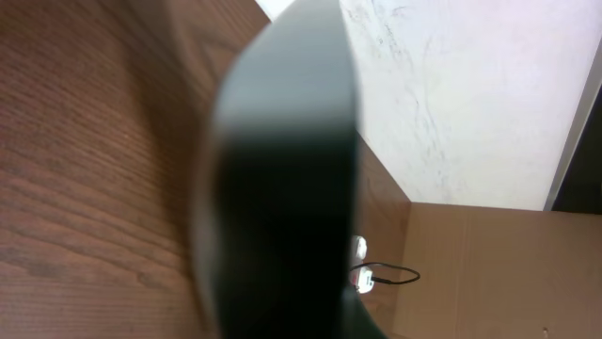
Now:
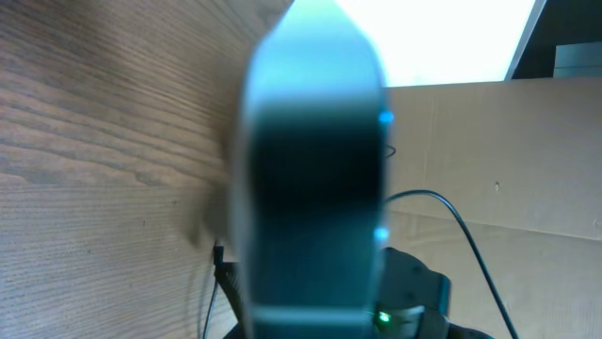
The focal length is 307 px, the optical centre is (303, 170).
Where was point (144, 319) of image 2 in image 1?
out of view
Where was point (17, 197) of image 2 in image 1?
[11, 289]
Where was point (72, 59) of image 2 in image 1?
[110, 163]
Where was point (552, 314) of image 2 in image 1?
out of view
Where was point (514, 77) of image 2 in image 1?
[554, 209]
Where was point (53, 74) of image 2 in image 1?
[88, 175]
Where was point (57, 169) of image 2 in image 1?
[61, 264]
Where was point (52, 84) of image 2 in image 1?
[85, 183]
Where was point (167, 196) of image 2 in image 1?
[165, 300]
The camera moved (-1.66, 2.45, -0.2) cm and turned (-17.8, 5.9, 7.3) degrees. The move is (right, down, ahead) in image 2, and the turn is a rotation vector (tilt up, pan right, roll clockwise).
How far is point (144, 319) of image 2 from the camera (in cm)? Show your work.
Same point in image 1: out of view, so can't triangulate
Depth ≈ 30.4 cm
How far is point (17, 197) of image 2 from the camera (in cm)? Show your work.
Same point in image 1: (11, 289)
Lens distortion: small
Without the rotation = (11, 289) rotated by (17.8, -5.9, -7.3) degrees = (-12, 233)
Disparity in y = 233 - 197 = 36 px
Pixels from centre = 233 - 170 = 63 px
Depth = (focal length * move down - pixels from centre * move ahead) / disparity = (307 * 2.45 - 63 * (-0.2)) / 36 = (752.15 - (-12.6)) / 36 = 764.75 / 36 = 21.2 cm
